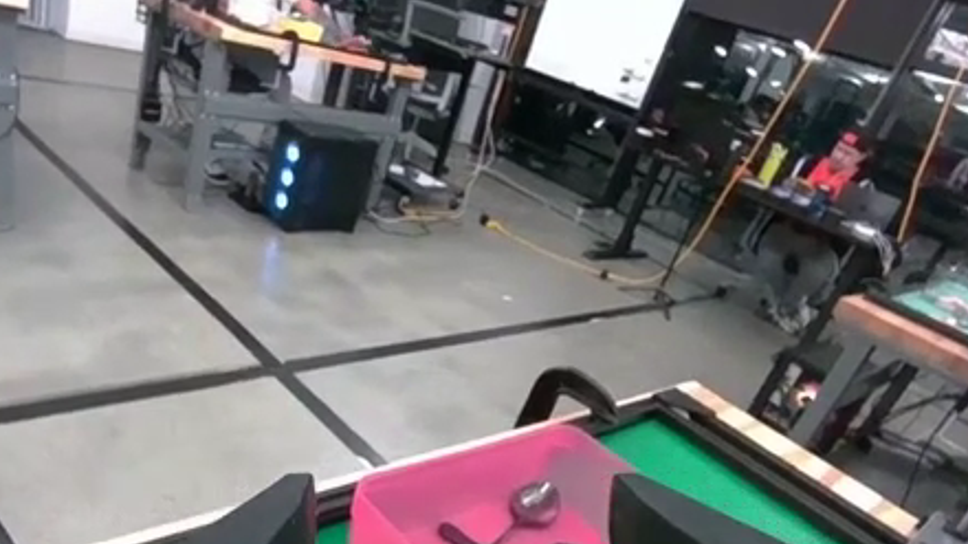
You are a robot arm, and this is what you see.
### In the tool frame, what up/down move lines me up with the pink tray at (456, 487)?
20.9 cm down

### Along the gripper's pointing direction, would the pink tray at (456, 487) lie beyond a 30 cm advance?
Yes

